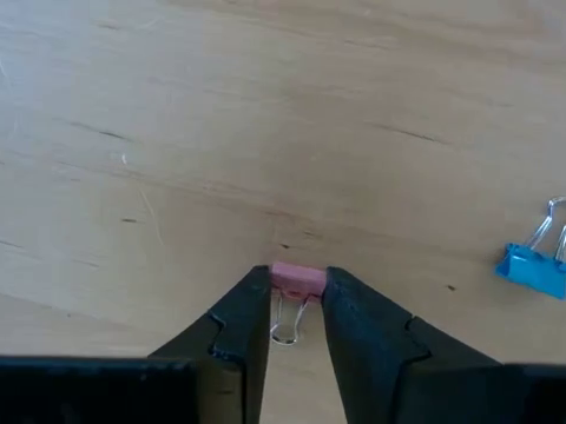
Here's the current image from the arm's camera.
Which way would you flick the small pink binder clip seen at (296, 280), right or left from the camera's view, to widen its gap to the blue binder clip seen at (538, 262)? left
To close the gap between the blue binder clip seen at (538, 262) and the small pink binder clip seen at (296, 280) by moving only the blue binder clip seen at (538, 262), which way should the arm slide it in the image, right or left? left
